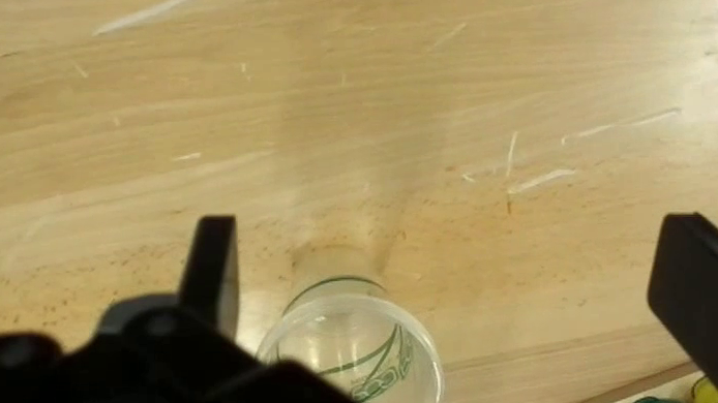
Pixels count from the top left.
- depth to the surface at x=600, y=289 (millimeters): 498
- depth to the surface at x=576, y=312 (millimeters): 503
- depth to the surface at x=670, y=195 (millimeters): 476
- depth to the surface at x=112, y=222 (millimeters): 451
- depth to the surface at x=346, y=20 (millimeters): 418
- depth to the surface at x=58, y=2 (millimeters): 401
